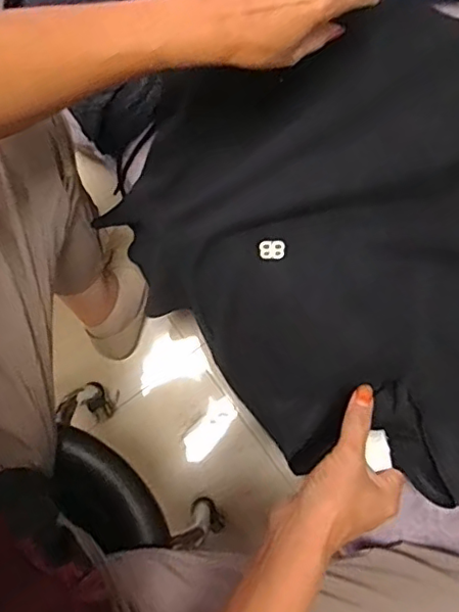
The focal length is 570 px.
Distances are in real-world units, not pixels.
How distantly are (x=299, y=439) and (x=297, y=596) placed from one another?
17.5 centimetres

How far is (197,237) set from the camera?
0.568 metres

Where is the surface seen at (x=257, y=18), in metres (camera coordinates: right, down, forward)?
(0.019, -0.200, 0.378)

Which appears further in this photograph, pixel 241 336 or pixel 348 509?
pixel 241 336

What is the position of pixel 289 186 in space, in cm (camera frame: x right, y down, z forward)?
(5.6, -11.5, 53.5)

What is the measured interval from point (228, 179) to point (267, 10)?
18.8 cm

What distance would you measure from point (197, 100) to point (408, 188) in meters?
0.215

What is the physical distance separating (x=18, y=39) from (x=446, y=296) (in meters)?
0.407

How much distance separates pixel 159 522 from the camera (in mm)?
656

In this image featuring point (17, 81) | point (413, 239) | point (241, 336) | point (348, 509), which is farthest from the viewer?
point (241, 336)

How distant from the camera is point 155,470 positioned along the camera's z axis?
3.032 feet

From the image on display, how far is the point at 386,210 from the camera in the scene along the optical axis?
529mm

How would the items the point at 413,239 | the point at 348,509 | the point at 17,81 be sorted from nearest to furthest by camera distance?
1. the point at 17,81
2. the point at 348,509
3. the point at 413,239

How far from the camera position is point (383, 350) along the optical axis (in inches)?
21.14

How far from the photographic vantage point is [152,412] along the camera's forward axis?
92.3 centimetres

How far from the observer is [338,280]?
1.798 ft

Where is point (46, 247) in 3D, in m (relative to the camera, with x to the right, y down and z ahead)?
(-0.174, -0.057, 0.534)

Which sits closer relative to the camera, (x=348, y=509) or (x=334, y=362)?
(x=348, y=509)

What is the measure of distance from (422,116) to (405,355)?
214 mm

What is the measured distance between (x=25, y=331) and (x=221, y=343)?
194 millimetres

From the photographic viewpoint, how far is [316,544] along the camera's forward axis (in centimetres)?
42.2

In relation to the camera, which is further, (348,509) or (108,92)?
(108,92)

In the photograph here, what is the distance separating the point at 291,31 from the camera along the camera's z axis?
388mm
